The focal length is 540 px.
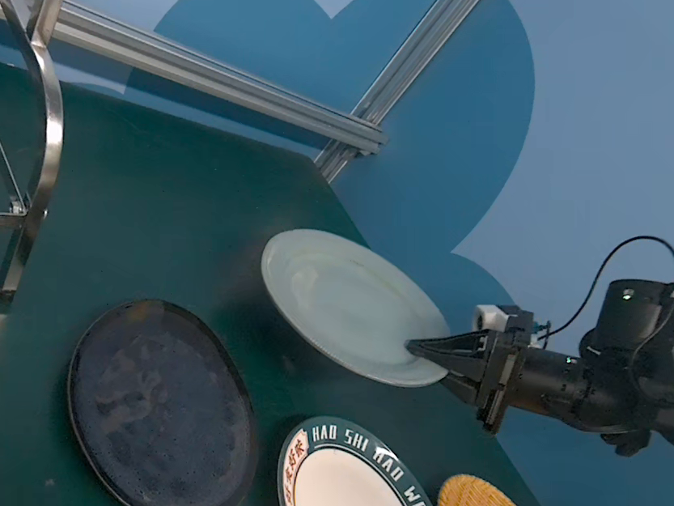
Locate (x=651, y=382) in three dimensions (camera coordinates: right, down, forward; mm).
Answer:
(245, 104, 505)

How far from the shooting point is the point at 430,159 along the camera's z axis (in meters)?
0.966

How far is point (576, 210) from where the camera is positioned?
33.23 inches

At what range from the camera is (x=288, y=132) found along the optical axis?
926 mm

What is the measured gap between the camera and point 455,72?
0.961 meters

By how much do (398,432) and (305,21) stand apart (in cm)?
53.5

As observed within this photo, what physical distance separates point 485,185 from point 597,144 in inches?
5.38

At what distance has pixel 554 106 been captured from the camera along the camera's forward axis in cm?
87.9

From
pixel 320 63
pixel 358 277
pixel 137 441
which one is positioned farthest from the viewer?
pixel 320 63

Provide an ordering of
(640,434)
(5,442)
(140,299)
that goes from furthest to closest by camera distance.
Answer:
(640,434) → (140,299) → (5,442)

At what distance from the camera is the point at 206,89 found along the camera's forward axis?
2.378 ft

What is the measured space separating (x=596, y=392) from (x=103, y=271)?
441 millimetres

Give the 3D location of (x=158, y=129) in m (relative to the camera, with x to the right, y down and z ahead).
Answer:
(-0.229, -0.144, 0.694)

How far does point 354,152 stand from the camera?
1040 millimetres

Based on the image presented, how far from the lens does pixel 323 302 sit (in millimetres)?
589

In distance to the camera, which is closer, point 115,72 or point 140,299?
point 140,299

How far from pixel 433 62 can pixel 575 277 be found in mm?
381

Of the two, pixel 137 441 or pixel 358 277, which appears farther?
pixel 358 277

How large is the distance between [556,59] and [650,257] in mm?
277

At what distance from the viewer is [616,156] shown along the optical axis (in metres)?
0.829

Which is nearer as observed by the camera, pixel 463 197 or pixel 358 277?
pixel 358 277

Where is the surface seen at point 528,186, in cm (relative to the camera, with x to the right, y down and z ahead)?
(25.0, -7.3, 88.1)

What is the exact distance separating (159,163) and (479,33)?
0.538m
